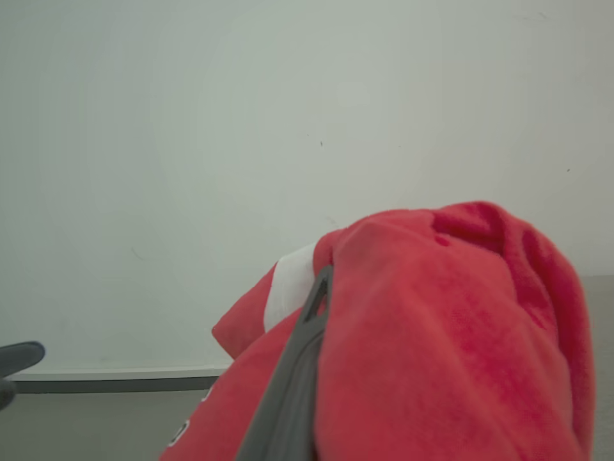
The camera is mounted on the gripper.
Let me know the depth of the point at (81,50).
~24.7 inches
Under 10 inches from the camera, the point at (61,147)? Yes or no?
no
Is the point at (529,18) more in the foreground than the point at (55,196)? Yes or no?
yes
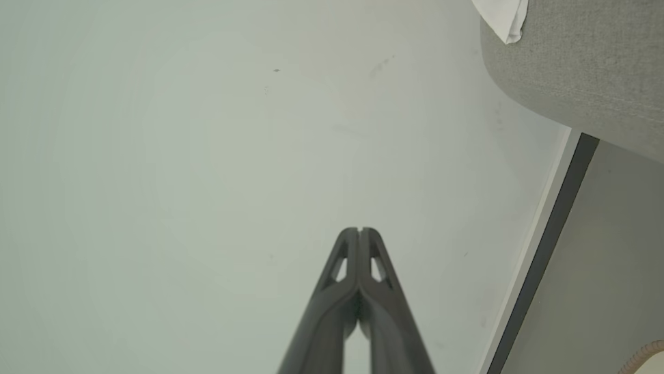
Let me know the depth of the point at (242,286).
~28.5 inches
Under 13 inches from the camera, the point at (484,350)? Yes or no?
no
Is the point at (645,268) more in the foreground than the point at (574,78)? Yes or no?
no
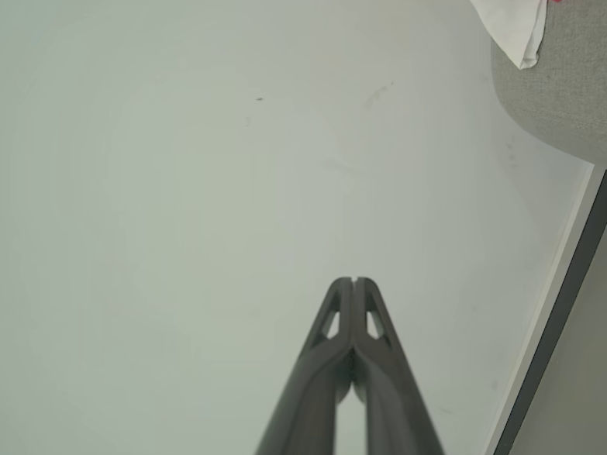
Let me know the depth of the point at (120,443).
~33.4 inches
Under 20 inches from the camera, the point at (509,420)? Yes or no?
no
Is the point at (441,232) more in the foreground than the point at (67,373)? Yes or no?
yes
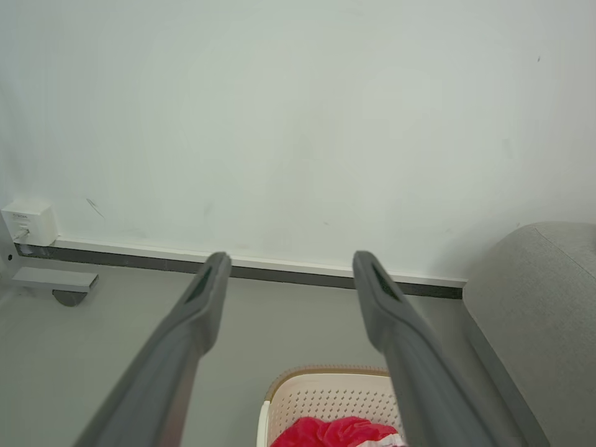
Let me know the depth of the point at (484,167).
~27.3 inches
Under 40 inches from the camera, the point at (405,230)? Yes or no?
yes
